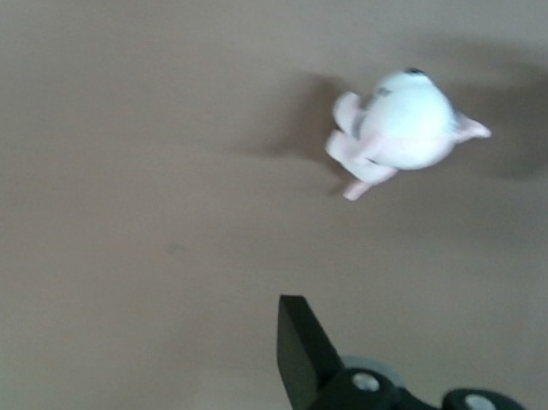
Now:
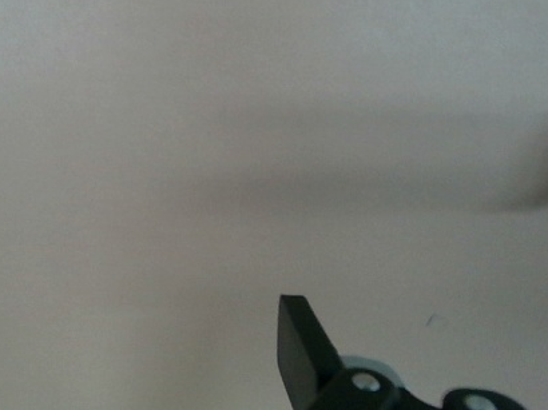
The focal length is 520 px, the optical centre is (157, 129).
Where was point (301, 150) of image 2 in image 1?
[64, 71]
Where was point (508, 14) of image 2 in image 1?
out of view
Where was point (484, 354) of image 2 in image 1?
[218, 287]
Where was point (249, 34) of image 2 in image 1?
out of view
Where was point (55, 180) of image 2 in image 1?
out of view
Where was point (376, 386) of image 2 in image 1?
on the gripper
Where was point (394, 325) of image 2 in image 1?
[139, 250]
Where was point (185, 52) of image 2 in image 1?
out of view
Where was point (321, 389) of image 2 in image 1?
on the gripper
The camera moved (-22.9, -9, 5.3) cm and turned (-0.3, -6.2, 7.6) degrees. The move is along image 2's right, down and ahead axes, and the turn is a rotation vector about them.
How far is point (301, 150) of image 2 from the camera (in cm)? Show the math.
In image 1: (64, 71)
Lens distortion: small
Corrected for the turn = (64, 71) rotated by (0.3, 6.2, -7.6) degrees = (114, 78)
Parallax in x = 114 - 301 = -187 px
Pixels from centre = 114 - 157 = -43 px
Depth = (focal length * move right - pixels from centre * move ahead) / parallax = (520 * (-22.9) - (-43) * 5.3) / (-187) = (-11908 - (-227.9)) / (-187) = -11680.1 / (-187) = 62.5 cm
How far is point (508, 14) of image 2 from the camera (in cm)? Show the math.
In image 1: out of view, so can't triangulate
Depth ~ 60.5 cm
